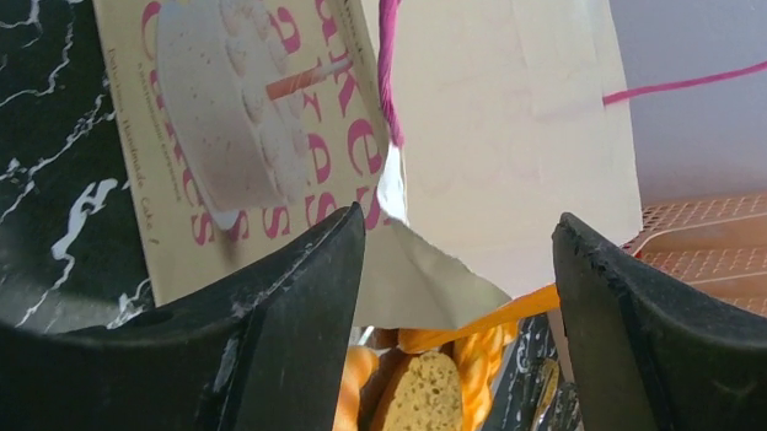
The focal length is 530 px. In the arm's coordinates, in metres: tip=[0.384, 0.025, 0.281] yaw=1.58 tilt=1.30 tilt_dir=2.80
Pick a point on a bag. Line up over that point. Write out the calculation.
Bag: at (248, 7)
Going straight down, the gripper lands at: (109, 258)
Error right in the picture: about -0.014 m, ignoring height (the point only appears right of the landing spot because of the viewpoint)
Error up in the picture: about 0.101 m
Picture right, in the arm's axes = (cos(yaw), sin(yaw)) = (cos(1.58), sin(1.58)) = (-0.009, 1.000)
Picture up, in the arm's axes = (-sin(yaw), cos(yaw)) = (-1.000, -0.009)
Move = error right * picture right + error up * picture up = -0.014 * (-0.009, 1.000) + 0.101 * (-1.000, -0.009) = (-0.101, -0.015) m
Goal = tip + move = (0.384, 0.025) + (-0.101, -0.015) = (0.283, 0.010) m
Length of the move = sqrt((-0.101)^2 + (-0.015)^2) = 0.102 m
Lined up to begin with (within 0.02 m)? 0.102 >= 0.02, so no
